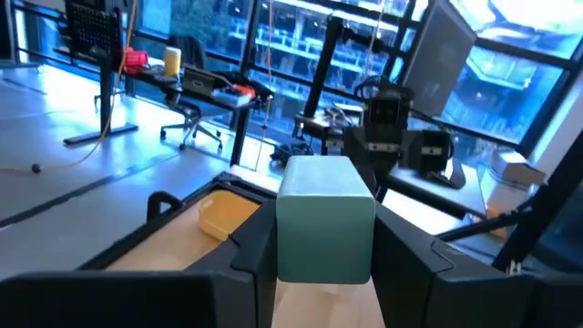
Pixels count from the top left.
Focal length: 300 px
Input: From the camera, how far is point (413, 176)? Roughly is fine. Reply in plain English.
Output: Maybe 1.15 m.
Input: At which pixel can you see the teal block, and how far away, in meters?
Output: (322, 219), 0.09 m
